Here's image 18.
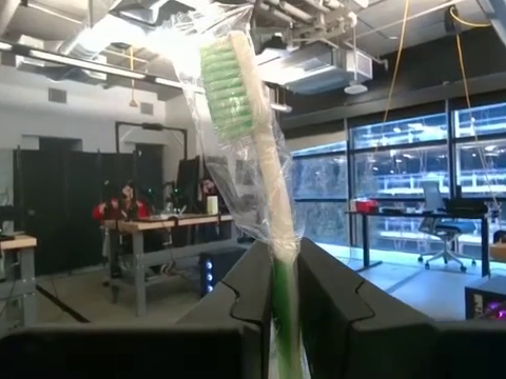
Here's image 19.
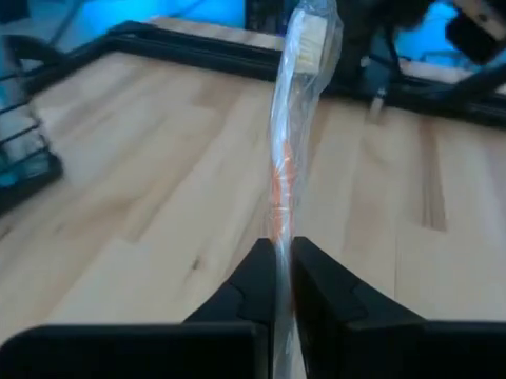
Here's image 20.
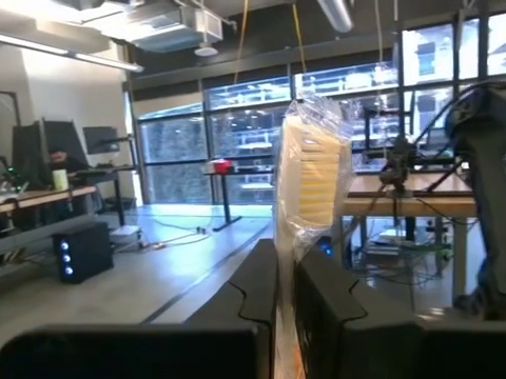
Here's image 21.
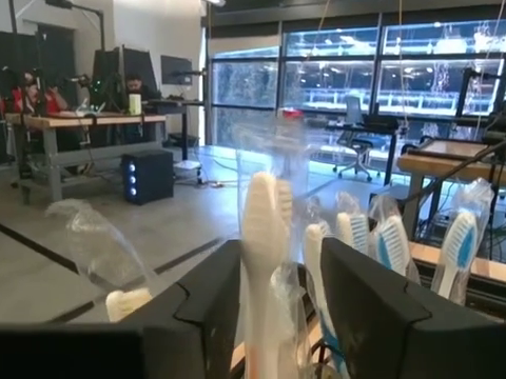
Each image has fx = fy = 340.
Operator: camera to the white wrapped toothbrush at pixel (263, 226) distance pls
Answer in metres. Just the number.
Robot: 0.11
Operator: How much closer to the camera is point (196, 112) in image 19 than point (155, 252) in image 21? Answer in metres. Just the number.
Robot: 2.00
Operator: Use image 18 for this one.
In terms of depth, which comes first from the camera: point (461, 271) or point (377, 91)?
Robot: point (461, 271)
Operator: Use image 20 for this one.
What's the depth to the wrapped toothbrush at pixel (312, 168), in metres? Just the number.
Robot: 0.09
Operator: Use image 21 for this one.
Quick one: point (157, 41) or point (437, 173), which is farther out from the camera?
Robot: point (157, 41)
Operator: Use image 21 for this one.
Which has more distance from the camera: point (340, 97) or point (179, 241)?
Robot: point (340, 97)
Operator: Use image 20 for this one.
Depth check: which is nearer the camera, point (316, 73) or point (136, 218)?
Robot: point (316, 73)
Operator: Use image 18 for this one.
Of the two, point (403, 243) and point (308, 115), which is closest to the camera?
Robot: point (403, 243)
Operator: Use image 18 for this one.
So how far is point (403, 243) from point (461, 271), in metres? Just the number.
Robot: 0.70
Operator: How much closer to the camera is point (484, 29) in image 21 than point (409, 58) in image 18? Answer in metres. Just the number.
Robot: 0.72
